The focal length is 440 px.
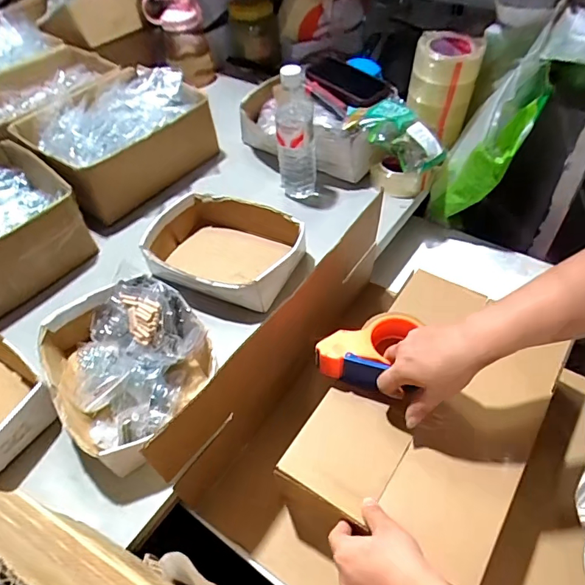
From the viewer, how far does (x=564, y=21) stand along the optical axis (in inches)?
25.09

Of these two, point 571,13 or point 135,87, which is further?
point 135,87

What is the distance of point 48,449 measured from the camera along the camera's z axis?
22.11 inches

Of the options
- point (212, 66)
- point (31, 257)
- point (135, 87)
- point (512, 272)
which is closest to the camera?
point (31, 257)

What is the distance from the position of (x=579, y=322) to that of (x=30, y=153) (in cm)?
92.7

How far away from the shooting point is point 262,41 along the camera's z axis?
1446 mm

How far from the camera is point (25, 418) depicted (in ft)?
1.79

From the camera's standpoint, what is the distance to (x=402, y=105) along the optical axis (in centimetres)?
84.2

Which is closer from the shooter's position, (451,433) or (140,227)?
(451,433)

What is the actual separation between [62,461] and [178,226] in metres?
0.42

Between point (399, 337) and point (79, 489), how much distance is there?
0.44 m

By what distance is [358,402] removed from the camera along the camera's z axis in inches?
21.76

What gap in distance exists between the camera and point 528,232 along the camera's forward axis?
1069 mm

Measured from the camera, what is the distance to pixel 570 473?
567 mm

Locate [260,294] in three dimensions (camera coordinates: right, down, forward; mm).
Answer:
(-47, 3, 658)

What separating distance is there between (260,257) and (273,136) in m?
0.26

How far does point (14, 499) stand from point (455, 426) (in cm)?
44.3

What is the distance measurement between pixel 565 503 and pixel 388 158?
2.044 ft

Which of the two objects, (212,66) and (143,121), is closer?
(143,121)

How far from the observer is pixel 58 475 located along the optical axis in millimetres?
544

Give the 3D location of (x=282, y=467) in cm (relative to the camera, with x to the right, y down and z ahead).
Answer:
(-1.1, 20.2, 50.3)

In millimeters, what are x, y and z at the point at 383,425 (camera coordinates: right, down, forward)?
(112, 163, 531)

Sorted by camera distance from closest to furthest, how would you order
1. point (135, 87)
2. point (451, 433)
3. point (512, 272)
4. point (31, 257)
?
point (451, 433) → point (31, 257) → point (512, 272) → point (135, 87)
